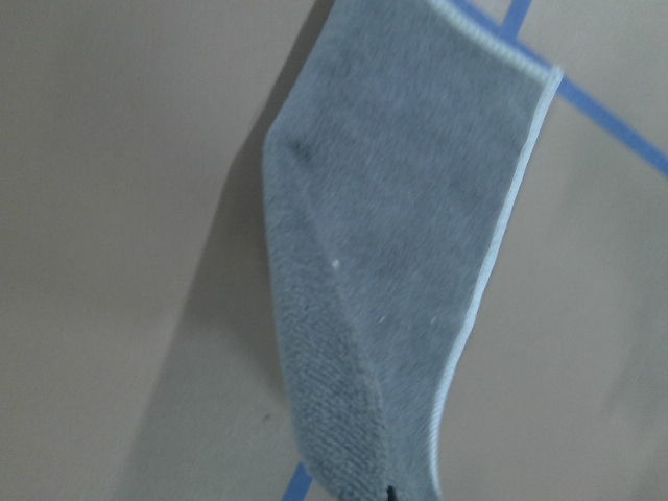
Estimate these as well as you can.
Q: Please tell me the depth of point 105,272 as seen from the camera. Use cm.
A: 19.5 cm.
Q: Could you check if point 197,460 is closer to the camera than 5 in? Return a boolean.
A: false
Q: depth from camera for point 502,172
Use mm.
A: The depth is 245 mm.
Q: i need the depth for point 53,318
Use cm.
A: Point 53,318 sits about 19.0 cm away.
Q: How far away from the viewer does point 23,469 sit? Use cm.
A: The camera is 19.1 cm from point 23,469.
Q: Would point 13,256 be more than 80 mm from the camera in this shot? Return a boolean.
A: true
